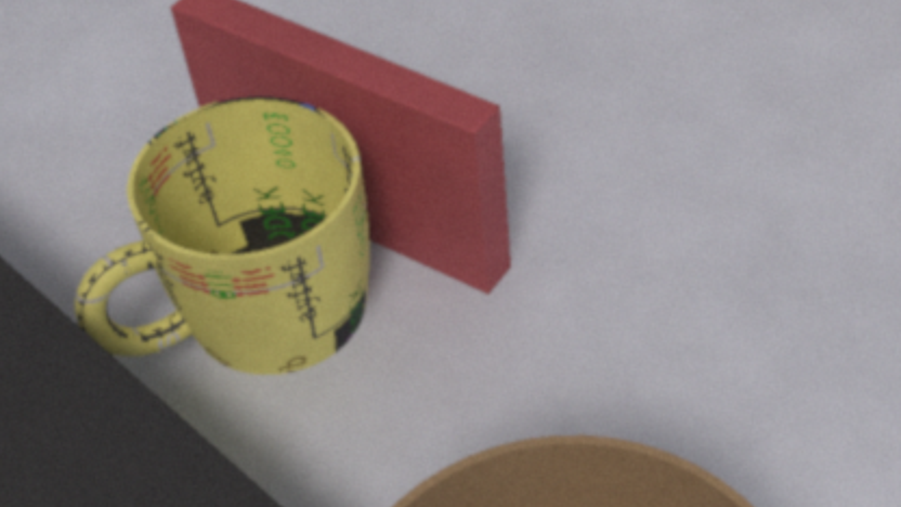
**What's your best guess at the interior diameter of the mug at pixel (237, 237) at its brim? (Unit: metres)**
0.071 metres

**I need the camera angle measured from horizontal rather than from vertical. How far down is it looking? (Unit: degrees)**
47°

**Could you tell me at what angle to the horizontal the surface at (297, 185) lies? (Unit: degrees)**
84°

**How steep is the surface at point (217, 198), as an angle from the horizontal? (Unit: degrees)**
84°

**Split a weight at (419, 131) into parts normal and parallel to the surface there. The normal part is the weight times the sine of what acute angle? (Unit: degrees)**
0°

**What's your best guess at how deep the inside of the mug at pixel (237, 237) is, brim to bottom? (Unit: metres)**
0.063 metres

